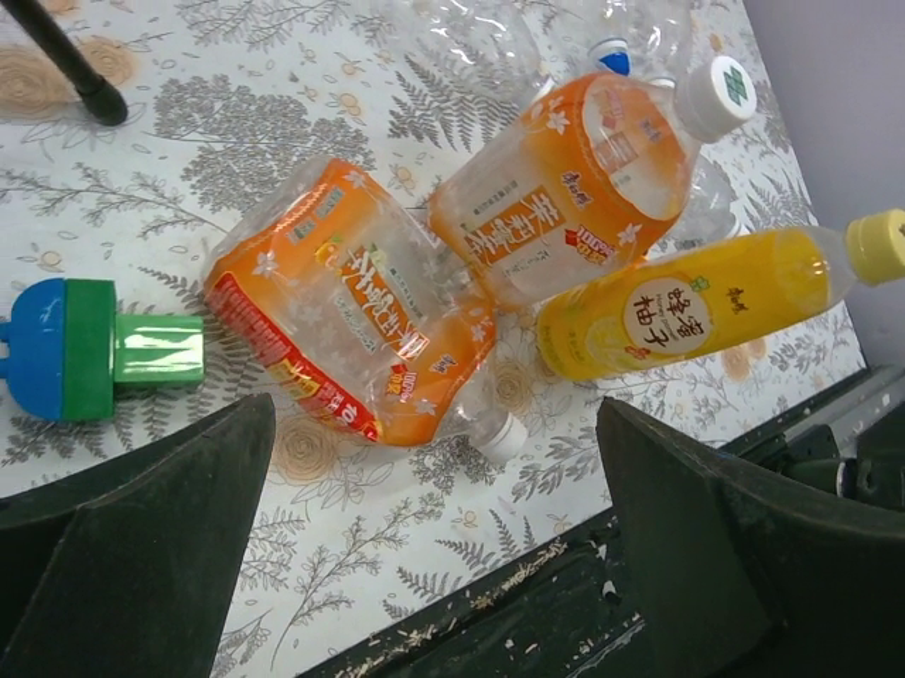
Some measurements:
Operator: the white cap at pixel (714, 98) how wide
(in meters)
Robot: Approximately 0.034 m
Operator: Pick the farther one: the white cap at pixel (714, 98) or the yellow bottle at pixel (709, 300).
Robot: The yellow bottle
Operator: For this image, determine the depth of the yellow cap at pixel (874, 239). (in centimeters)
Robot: Approximately 23.3 cm
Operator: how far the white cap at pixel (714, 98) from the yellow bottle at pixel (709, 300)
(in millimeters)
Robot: Approximately 108 mm
